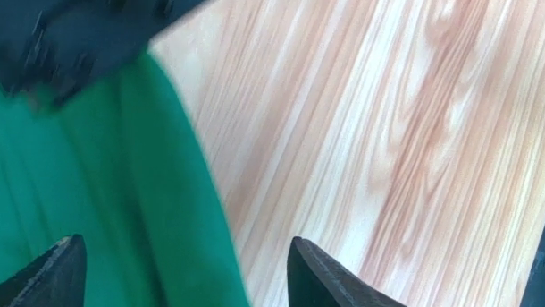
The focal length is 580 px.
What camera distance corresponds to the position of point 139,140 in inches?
8.76

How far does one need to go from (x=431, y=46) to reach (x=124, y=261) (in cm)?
16.6

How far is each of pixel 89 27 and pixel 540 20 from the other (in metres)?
0.244

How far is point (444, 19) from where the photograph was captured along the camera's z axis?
280 mm

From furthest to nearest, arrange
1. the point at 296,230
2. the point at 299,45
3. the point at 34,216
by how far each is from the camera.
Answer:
the point at 299,45, the point at 296,230, the point at 34,216

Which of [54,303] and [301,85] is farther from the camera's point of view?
[301,85]

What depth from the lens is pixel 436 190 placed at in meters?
0.256

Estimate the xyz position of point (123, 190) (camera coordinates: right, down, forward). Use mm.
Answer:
(-58, 14, 218)

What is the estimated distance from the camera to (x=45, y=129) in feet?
0.703

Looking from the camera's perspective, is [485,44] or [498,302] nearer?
[498,302]

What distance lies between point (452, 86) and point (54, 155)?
6.86 inches

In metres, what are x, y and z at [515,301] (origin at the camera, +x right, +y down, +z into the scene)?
(0.099, 0.061, 0.252)

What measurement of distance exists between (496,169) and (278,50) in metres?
0.107

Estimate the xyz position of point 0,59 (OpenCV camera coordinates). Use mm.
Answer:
(-53, -18, 107)

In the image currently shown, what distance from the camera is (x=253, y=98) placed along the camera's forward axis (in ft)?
0.802

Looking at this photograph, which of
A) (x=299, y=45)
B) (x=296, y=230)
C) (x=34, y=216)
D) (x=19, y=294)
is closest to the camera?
(x=19, y=294)

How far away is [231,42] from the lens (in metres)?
0.249

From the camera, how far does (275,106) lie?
0.246 meters

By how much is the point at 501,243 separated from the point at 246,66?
13.1 centimetres

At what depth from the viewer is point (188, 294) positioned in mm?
211

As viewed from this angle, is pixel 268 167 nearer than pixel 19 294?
No

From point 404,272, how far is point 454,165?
0.173 feet

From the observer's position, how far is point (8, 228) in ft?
0.658
